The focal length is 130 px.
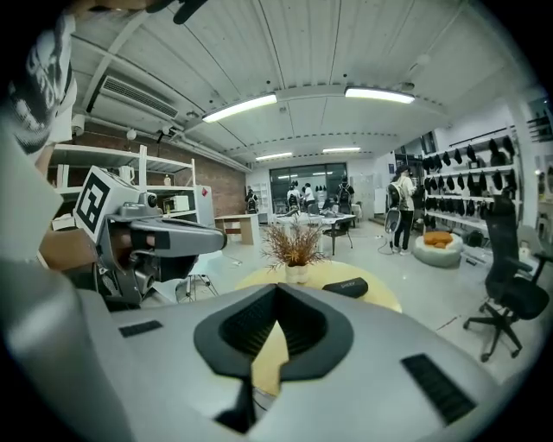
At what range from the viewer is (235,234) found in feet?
11.382

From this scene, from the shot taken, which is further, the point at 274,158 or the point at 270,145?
the point at 274,158

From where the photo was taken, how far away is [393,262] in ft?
5.266

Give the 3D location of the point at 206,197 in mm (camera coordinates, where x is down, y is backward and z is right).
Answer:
(-450, -2538, -1461)

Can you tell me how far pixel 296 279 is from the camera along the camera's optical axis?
0.476 m

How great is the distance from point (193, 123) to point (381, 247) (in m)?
4.473

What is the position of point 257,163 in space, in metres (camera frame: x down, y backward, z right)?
(-2.165, -4.860, -0.754)

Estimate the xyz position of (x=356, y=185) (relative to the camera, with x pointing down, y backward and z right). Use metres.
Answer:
(-1.282, -4.452, 3.073)

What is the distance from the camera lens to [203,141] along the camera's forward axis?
2.937 metres

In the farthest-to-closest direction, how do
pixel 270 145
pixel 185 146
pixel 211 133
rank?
pixel 270 145
pixel 211 133
pixel 185 146

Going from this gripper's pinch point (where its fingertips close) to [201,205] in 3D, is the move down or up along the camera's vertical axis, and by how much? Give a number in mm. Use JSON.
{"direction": "up", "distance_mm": 323}

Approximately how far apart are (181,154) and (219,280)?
9.364 ft

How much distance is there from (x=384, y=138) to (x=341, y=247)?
364.6 cm

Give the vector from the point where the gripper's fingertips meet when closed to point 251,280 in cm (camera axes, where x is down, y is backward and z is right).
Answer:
(21.8, -42.8, -10.4)

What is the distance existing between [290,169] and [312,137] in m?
1.507

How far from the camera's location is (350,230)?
3.656 m

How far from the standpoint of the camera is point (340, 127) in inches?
109.00

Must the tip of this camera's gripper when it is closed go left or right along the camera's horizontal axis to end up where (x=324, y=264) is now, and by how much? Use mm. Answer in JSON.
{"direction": "right", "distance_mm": 246}

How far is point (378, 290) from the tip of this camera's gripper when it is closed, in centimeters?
48.9

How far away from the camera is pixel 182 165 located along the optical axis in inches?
74.03

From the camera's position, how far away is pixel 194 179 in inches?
83.73

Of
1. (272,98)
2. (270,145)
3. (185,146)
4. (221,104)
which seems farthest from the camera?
(270,145)

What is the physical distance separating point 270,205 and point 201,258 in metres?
4.209

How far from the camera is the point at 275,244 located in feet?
1.586

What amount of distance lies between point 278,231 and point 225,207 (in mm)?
4041

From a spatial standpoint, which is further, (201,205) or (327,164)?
(327,164)

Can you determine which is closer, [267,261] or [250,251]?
[267,261]
